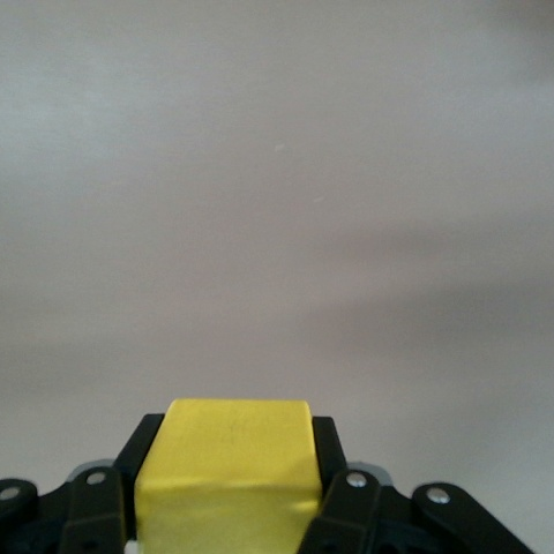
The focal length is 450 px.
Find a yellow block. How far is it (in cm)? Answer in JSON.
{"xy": [227, 484], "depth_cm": 12.1}
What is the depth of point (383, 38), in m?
0.426
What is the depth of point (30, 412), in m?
0.535
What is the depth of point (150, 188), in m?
0.463
